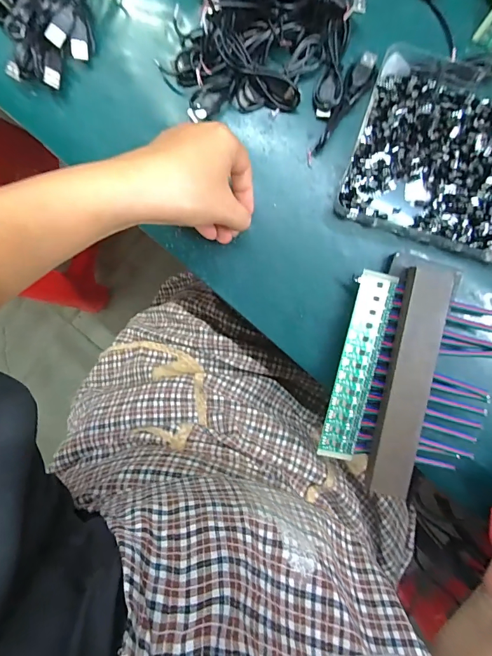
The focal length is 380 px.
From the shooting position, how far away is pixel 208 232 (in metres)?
0.33

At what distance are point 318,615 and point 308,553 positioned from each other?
0.03 meters

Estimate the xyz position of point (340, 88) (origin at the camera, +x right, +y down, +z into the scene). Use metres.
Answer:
(0.081, -0.205, 0.329)

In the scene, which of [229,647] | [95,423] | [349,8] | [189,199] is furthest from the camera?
[95,423]

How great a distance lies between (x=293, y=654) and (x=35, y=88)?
0.48 metres

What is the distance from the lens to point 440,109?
0.32 metres

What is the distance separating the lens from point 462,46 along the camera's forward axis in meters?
0.33

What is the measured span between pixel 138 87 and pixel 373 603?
458mm

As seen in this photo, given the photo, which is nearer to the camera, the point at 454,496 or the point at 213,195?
the point at 213,195

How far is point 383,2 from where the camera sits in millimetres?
331

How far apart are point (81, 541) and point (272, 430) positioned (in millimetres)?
206

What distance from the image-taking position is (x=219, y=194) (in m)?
0.28

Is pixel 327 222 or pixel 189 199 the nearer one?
pixel 189 199

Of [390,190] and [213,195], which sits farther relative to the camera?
[390,190]

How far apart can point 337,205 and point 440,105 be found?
0.12 meters

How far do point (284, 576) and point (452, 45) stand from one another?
43.3 cm

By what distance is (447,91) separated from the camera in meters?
0.33

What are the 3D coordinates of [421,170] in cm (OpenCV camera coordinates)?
(15.3, -13.7, 33.5)

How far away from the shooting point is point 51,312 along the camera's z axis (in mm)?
1098

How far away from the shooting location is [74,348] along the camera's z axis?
1.15 m

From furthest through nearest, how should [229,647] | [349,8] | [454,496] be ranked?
[454,496]
[349,8]
[229,647]

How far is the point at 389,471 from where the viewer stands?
315 millimetres

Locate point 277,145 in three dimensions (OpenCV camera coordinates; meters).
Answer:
(0.028, -0.165, 0.348)
